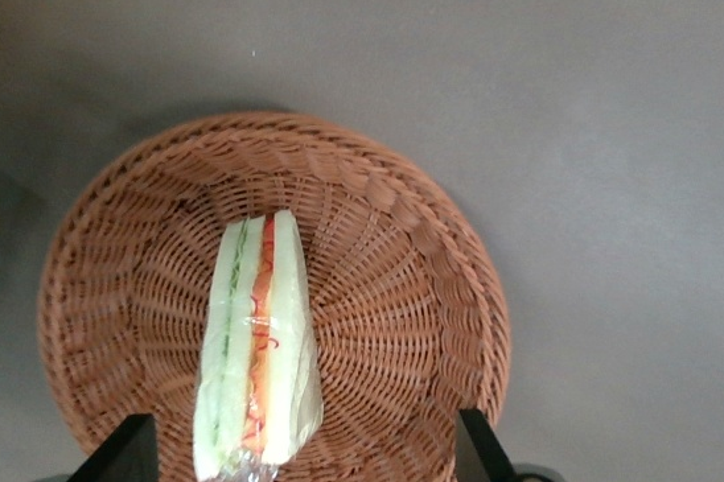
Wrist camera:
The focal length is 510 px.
Input: From the fingertips, how far forward (along the gripper axis) is the sandwich?
Output: 10.3cm
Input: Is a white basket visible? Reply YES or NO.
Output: NO
Input: Point to the reddish-brown wicker basket, then give the depth in centimeters.
Output: (400,252), 33.7cm
